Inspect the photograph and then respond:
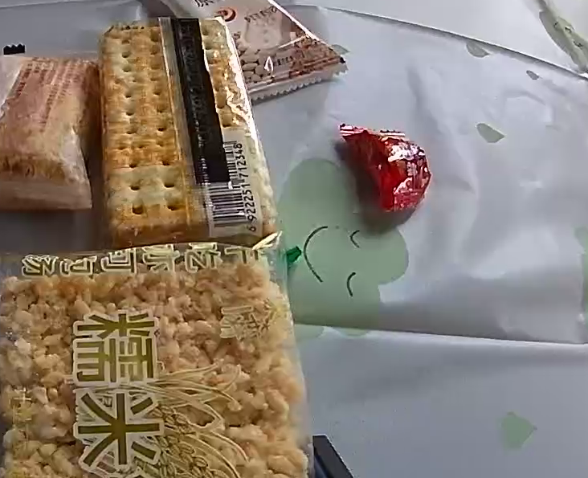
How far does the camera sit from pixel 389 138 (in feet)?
0.561

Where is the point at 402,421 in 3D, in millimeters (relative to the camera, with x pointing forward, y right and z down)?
(129, 32, 48)

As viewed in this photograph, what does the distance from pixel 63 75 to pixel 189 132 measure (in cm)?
5.4

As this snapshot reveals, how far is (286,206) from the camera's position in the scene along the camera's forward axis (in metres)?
0.161

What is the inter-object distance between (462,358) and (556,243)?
72 millimetres

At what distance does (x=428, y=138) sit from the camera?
19.2 cm

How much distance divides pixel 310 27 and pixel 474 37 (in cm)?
9.6

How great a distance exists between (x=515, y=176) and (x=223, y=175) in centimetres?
12.5

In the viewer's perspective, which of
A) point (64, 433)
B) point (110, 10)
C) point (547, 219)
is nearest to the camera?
point (64, 433)

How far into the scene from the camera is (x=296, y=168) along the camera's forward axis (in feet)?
0.561

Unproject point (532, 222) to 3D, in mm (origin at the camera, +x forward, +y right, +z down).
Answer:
(180, 96, -10)

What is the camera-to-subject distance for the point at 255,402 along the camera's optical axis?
98 mm

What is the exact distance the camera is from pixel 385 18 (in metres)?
0.236

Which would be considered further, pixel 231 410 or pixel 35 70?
pixel 35 70

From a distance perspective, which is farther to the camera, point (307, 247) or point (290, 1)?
point (290, 1)

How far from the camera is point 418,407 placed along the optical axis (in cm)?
13.2

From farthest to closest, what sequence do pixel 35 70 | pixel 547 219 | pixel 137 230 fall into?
1. pixel 547 219
2. pixel 35 70
3. pixel 137 230

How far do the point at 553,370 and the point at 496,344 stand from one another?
0.025 meters

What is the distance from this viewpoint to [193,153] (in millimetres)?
143

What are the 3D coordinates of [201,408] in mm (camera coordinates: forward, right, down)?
(94, -18, 34)

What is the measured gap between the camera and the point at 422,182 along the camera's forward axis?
16.8cm

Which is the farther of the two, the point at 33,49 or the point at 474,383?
the point at 33,49
